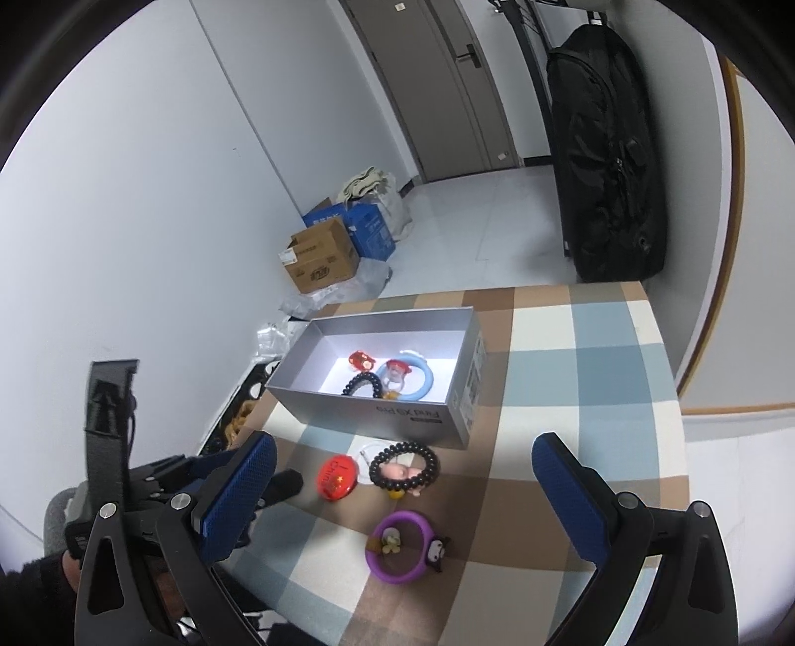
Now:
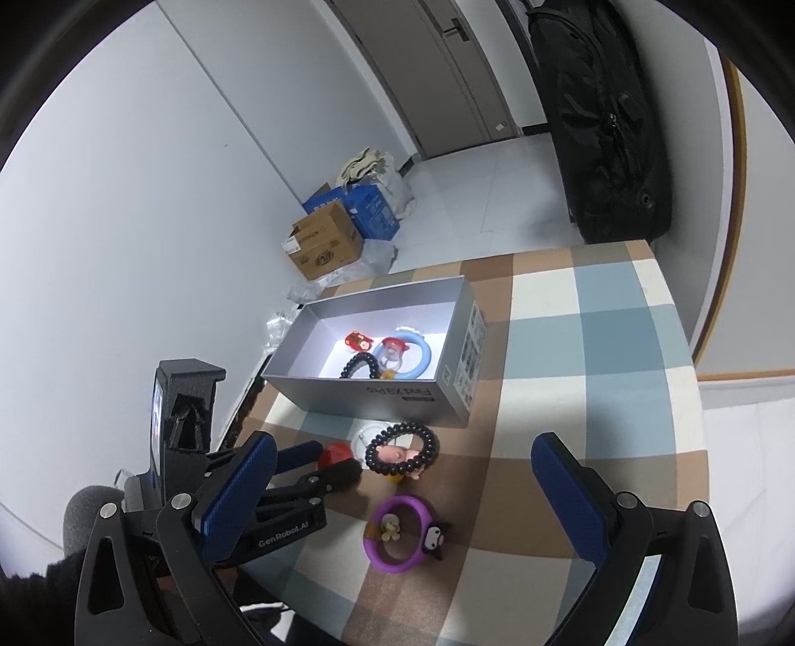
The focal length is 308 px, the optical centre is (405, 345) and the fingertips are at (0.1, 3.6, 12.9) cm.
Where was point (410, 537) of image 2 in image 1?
[410, 551]
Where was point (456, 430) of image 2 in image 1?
[456, 451]
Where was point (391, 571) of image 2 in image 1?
[391, 582]
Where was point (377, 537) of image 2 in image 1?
[378, 550]
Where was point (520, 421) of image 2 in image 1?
[517, 445]
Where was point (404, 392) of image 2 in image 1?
[413, 413]
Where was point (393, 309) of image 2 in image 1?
[400, 333]
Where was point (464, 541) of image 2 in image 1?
[462, 555]
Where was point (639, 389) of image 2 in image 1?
[627, 420]
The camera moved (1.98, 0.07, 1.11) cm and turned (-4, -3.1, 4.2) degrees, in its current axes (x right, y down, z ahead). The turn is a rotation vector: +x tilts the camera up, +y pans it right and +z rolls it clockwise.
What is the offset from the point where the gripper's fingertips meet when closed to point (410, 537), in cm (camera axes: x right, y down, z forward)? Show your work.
Same point in image 1: (410, 551)
Lens distortion: too large to triangulate
Estimated depth ≈ 17.5 cm
Right of the camera ≈ 0.3 cm
Down from the camera ≈ 12.8 cm
From the fingertips = (right, down, depth) - fingertips = (0.3, 12.8, 17.5) - (0.1, 3.6, 12.9) = (0.2, 9.2, 4.6) cm
If I closed now, would that point be between the fingertips? no
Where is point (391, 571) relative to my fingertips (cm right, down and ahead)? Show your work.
Same point in image 1: (391, 582)
Lens distortion: too large to triangulate
Estimated depth ≈ 15.0 cm
Right of the camera ≈ -0.9 cm
Down from the camera ≈ 13.8 cm
From the fingertips = (right, down, depth) - fingertips = (-0.9, 13.8, 15.0) - (0.1, 3.6, 12.9) = (-1.0, 10.2, 2.1) cm
If I closed now, would that point be between the fingertips? no
